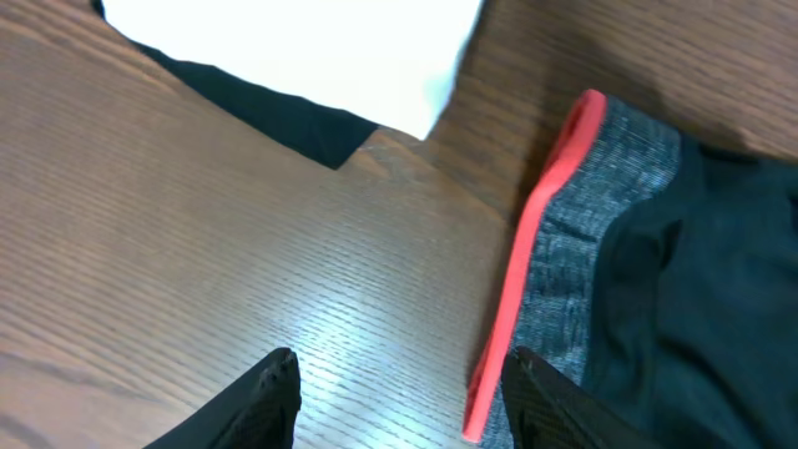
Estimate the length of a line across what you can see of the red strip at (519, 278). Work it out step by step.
True span ~ 18.7 cm
Edges: (464, 423), (592, 90)
Apparent span = sqrt((592 - 464)**2 + (423 - 90)**2) = 357 px
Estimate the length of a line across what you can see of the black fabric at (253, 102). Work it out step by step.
True span ~ 13.0 cm
Edges: (154, 60), (357, 147)
Apparent span = sqrt((357 - 154)**2 + (147 - 60)**2) = 221 px
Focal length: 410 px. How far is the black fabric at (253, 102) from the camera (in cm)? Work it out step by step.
Depth = focal length * true span / apparent span = 410 * 13.0 / 221 = 24.1 cm
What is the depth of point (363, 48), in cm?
17.2
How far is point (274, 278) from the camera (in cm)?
24.2
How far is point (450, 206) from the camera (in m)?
0.235
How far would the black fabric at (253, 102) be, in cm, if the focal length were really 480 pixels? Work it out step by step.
Depth = focal length * true span / apparent span = 480 * 13.0 / 221 = 28.2 cm
